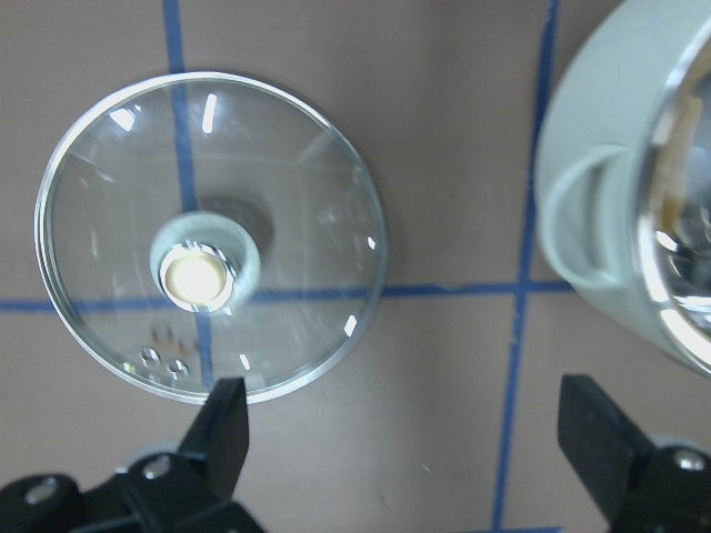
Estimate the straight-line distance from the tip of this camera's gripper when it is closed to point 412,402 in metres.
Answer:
0.269

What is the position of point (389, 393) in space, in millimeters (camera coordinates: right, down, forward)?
(20, 103, 413)

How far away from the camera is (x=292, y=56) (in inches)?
13.21

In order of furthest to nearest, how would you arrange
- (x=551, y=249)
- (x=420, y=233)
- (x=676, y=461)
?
1. (x=420, y=233)
2. (x=551, y=249)
3. (x=676, y=461)

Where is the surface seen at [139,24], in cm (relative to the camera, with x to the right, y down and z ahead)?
(-14.1, -15.0, 32.4)

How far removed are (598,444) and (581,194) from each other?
170 mm

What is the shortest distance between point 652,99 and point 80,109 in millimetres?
330

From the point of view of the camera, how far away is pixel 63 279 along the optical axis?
14.48 inches

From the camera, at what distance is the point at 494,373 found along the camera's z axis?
414 millimetres

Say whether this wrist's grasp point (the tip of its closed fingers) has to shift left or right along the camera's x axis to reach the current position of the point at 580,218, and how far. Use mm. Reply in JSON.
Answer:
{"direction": "right", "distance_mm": 99}

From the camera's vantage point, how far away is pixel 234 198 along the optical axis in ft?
1.183

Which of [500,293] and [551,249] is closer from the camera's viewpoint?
[551,249]

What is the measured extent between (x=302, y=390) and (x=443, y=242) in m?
0.159

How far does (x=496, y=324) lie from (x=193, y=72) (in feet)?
0.916

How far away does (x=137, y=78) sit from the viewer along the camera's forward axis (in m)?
0.333

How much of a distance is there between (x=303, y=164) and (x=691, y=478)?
0.988 ft

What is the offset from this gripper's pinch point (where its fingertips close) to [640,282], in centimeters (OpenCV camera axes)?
(12.0, -3.0, 8.7)

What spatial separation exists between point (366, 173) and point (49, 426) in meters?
0.313

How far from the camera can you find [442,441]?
1.408 feet

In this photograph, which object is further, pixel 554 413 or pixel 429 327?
pixel 554 413

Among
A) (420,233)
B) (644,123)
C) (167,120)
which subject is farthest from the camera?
(420,233)

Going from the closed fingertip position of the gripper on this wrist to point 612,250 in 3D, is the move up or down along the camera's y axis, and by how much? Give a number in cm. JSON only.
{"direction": "up", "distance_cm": 4.6}

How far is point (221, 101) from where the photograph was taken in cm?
34.1

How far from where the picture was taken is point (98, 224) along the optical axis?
0.359 metres

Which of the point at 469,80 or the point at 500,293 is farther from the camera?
the point at 500,293

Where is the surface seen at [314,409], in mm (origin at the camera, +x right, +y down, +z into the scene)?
(-39, 115, 413)

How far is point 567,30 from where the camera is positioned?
0.340 metres
